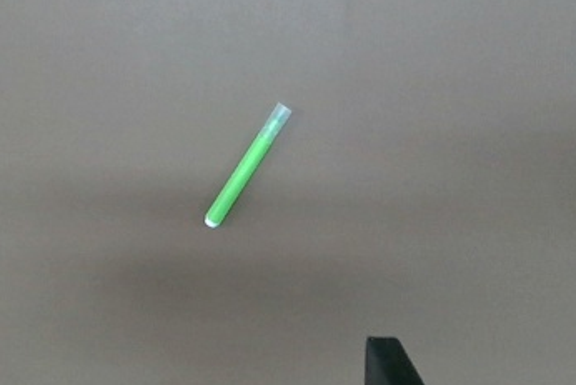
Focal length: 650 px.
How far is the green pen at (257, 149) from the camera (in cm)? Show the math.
Physical size ≈ 13.1 cm
Edge pixels: (208, 226), (285, 107)
Size in pixels = sqrt((285 - 208)^2 + (226 - 107)^2) = 142 px
Depth = focal length * physical size / size in pixels = 650 * 13.1 / 142 = 60.0 cm
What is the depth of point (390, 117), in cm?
59.2
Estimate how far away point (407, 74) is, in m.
0.587
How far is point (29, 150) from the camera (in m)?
0.608
